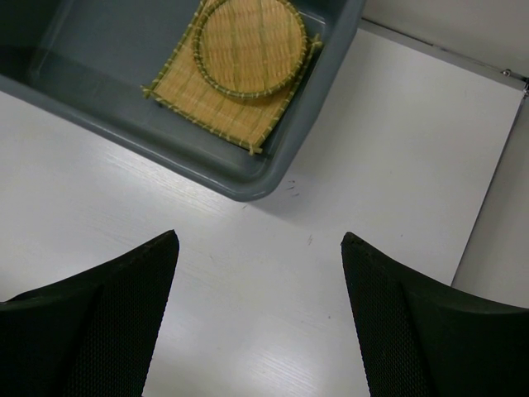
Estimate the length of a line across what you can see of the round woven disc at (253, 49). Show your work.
Physical size ≈ 17.6 cm
Edges: (194, 49), (306, 49)
Size in pixels = 306 - 194 = 112 px
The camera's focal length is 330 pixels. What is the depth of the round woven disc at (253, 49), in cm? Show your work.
Depth = focal length × physical size / size in pixels = 330 × 17.6 / 112 = 51.9 cm
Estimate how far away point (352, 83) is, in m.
0.544
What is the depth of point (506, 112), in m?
0.532
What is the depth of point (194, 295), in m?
0.520
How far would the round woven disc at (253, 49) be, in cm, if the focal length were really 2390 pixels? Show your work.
Depth = focal length × physical size / size in pixels = 2390 × 17.6 / 112 = 375.6 cm
